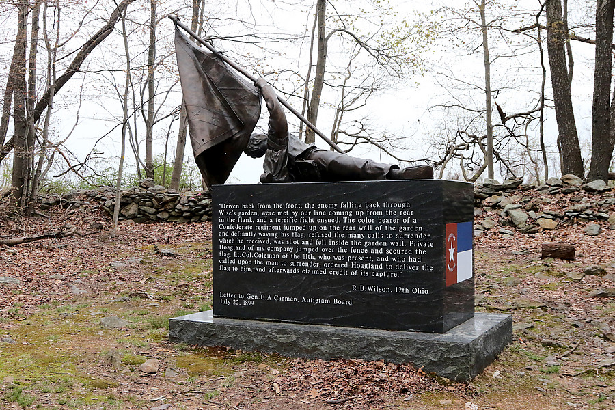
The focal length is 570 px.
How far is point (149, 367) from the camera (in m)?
4.65
